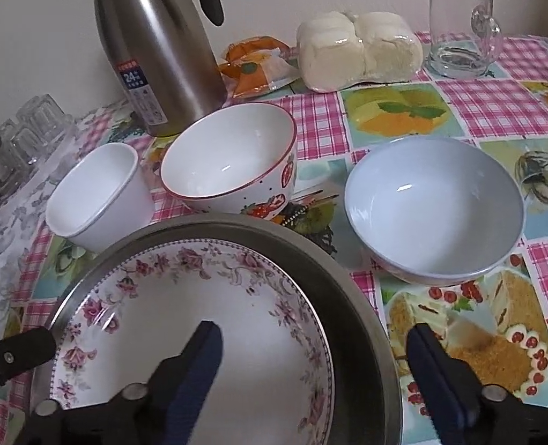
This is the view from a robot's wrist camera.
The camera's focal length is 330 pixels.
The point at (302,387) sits 149 mm from the camera.
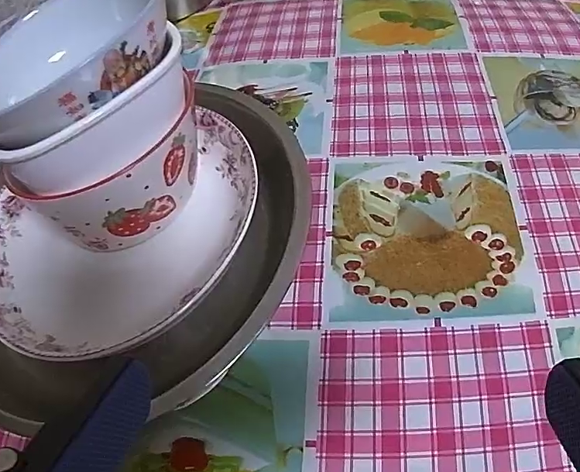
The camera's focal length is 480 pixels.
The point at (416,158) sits 308 mm from the camera.
